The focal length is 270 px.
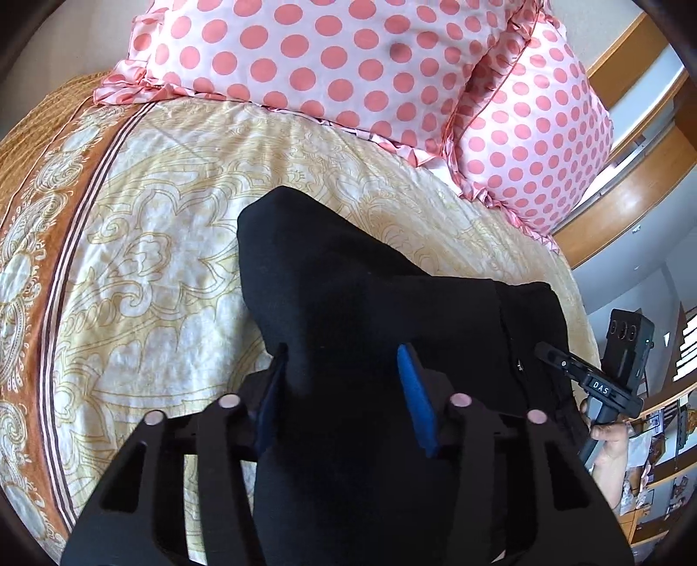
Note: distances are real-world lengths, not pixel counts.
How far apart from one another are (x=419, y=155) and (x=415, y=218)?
0.405 ft

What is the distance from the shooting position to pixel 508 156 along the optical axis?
35.5 centimetres

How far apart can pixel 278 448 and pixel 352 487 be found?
3.7 centimetres

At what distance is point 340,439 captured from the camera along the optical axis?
103 mm

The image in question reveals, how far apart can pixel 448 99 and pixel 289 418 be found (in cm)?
40.4

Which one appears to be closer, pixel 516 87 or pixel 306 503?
pixel 306 503

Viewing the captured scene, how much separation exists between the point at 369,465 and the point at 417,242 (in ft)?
0.663

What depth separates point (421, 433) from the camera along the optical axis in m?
0.077

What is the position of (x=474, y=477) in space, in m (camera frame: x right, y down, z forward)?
(0.029, 0.044, 0.045)

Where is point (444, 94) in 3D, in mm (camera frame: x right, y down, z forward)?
(134, -261, 280)

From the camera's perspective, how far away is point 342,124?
287 mm

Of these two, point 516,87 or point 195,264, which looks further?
point 516,87

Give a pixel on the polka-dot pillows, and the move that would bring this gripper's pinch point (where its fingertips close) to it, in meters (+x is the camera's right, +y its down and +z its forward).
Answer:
[305,57], offset (-0.044, -0.278, 0.075)

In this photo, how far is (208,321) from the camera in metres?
0.132

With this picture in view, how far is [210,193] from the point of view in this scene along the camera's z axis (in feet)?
0.551

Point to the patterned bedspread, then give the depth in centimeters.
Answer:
[166,244], 13.7 centimeters

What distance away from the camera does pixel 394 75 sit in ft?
0.791

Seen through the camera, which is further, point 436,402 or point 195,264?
point 195,264

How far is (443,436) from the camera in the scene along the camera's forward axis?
65 mm
